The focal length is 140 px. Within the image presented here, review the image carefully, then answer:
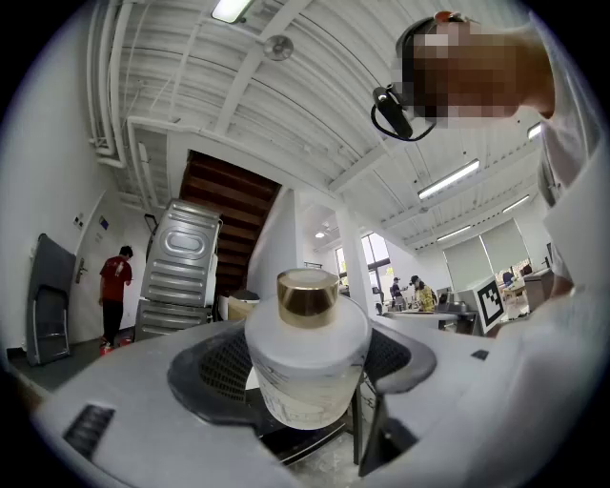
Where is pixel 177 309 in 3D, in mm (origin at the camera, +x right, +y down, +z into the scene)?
(-884, 451, 746)

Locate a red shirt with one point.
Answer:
[114, 292]

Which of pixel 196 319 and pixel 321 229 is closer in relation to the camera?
pixel 196 319

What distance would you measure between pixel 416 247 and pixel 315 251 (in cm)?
487.7

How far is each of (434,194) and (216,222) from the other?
3.75 m

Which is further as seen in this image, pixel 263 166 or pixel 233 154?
pixel 263 166

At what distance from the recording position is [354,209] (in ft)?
7.92

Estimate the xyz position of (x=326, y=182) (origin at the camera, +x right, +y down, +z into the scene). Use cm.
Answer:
(32.2, -97.3, 214.9)

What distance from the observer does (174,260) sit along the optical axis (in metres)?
0.84

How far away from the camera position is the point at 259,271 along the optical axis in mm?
2272

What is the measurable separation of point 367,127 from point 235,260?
2819 millimetres

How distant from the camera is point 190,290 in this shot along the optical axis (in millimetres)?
849

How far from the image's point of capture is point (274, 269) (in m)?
1.87

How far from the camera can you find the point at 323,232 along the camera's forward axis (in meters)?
7.55

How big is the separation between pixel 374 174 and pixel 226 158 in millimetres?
2067

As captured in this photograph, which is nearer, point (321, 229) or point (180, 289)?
point (180, 289)

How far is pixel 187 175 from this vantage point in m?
1.39

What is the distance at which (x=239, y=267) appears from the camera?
2.65 meters
